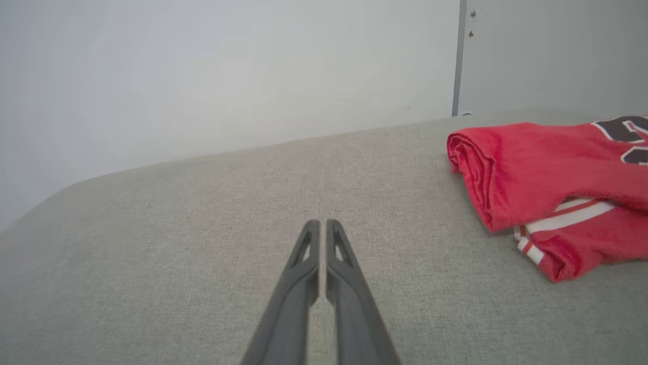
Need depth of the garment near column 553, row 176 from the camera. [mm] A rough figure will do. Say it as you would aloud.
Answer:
two hundred twelve millimetres
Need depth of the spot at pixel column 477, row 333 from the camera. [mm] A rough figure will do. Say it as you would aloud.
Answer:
one hundred seventy millimetres
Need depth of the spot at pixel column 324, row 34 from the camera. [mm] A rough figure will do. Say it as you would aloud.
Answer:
five hundred forty-five millimetres
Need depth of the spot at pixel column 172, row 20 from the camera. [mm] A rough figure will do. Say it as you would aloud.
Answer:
five hundred thirty-seven millimetres
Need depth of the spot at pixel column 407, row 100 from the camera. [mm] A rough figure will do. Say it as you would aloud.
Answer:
six hundred seventeen millimetres
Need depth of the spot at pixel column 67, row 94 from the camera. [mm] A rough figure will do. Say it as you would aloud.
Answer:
six hundred twelve millimetres
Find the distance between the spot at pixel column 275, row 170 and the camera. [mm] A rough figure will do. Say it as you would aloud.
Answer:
three hundred sixty-eight millimetres
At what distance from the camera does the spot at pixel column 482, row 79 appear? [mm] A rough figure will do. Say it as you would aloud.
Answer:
six hundred twenty-eight millimetres
